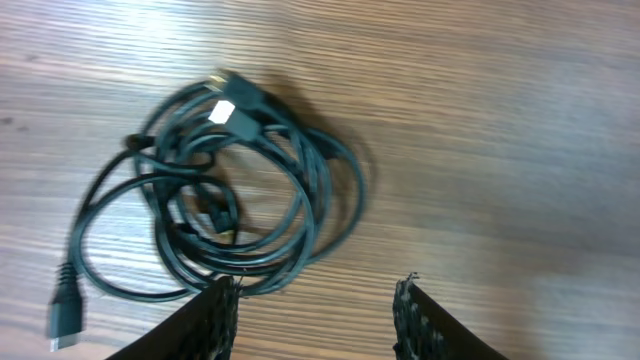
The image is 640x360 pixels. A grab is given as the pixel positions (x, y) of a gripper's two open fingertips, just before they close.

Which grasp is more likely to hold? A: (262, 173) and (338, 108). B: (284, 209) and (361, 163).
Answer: A

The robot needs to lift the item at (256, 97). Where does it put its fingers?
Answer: [[272, 171], [341, 120]]

